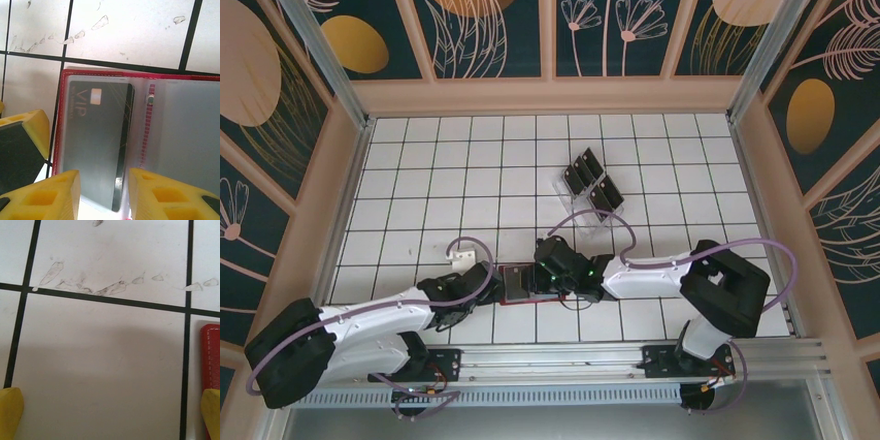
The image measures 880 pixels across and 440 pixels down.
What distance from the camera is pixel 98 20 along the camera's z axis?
137mm

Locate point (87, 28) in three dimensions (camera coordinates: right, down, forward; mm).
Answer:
(-18, -65, 143)

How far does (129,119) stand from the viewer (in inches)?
4.53

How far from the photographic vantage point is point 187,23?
0.346 ft

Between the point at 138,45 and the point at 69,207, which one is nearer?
the point at 69,207

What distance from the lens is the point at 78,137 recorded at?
13.7 centimetres

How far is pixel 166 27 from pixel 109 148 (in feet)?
0.276

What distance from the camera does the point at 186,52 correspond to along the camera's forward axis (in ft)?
0.348

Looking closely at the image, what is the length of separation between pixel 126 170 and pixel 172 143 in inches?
1.36

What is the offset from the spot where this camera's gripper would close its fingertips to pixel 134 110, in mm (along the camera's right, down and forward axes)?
(18, -35, 22)

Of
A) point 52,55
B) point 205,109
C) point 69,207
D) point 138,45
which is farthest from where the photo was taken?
point 52,55

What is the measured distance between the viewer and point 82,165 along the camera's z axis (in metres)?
0.135

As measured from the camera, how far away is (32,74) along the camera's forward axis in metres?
0.183

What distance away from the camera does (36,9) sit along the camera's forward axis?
0.577ft

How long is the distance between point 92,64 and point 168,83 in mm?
63

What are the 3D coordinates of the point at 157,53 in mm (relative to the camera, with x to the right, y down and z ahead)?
(30, -35, 115)

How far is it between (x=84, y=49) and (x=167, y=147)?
97 millimetres

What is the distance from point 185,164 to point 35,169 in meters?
0.097

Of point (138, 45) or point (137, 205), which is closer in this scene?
point (137, 205)

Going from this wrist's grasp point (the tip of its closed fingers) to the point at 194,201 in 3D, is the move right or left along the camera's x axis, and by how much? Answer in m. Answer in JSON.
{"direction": "right", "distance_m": 0.031}

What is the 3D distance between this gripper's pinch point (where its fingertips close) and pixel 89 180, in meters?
0.044

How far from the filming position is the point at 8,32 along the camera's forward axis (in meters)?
0.205

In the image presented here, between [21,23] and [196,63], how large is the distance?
0.597 ft

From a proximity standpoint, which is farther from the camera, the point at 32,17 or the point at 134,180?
the point at 32,17

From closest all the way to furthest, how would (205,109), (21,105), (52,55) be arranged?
(205,109) → (52,55) → (21,105)

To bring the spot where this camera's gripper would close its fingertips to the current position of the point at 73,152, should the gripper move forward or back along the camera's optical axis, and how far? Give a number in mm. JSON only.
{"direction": "forward", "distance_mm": 46}

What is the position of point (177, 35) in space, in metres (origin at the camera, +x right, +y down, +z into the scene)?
(0.039, -0.044, 0.108)
